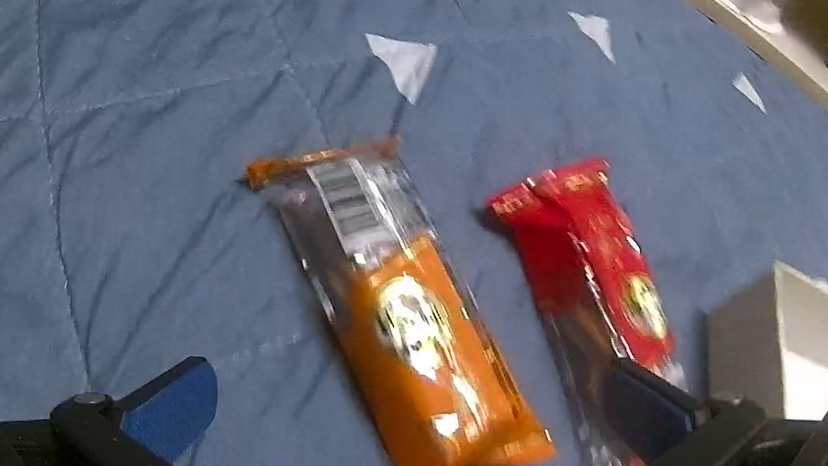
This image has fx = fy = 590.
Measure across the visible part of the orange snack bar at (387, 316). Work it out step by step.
Real size ≈ 4.2 cm
Edges: (338, 341), (458, 282)
Apparent size = sqrt((458 - 338)^2 + (341 - 282)^2) = 134 px
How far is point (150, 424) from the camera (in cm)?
10.1
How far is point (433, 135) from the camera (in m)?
0.24
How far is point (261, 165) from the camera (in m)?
0.19
